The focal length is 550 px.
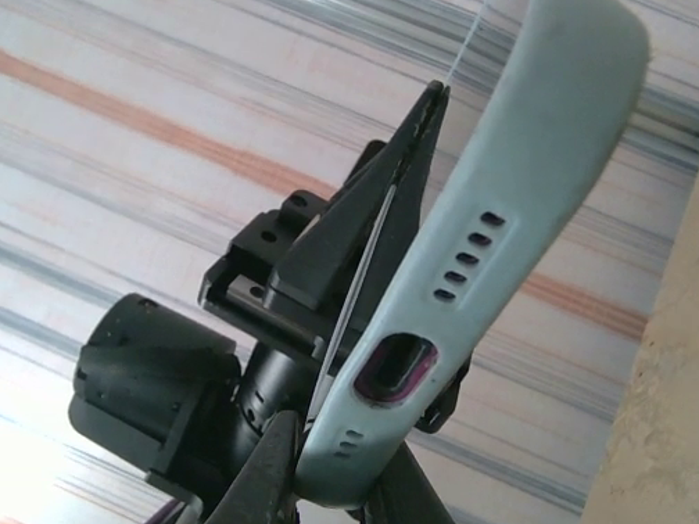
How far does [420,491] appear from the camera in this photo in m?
0.073

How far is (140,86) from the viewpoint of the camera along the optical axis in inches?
27.58

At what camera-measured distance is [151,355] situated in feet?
0.841

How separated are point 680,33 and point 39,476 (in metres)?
0.874

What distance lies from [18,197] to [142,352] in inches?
21.46

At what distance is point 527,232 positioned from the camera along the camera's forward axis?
5.7cm

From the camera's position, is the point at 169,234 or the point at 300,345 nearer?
the point at 300,345

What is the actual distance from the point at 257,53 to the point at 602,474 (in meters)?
0.647

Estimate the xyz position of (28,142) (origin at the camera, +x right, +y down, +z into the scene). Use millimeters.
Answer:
(-416, -156, 685)

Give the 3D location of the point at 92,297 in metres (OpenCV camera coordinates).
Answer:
(-0.321, 0.044, 0.667)

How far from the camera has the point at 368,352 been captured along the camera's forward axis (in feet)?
0.227

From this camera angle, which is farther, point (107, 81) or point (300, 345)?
point (107, 81)

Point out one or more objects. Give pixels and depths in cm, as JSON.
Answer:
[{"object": "phone case", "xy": [518, 162], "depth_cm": 5.4}]

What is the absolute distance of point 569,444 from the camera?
0.670m

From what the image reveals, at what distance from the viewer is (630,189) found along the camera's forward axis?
70.9cm

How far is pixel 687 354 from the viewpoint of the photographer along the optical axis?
0.537 m

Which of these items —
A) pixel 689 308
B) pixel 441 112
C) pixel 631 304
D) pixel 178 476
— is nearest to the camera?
pixel 441 112

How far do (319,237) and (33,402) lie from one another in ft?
2.062
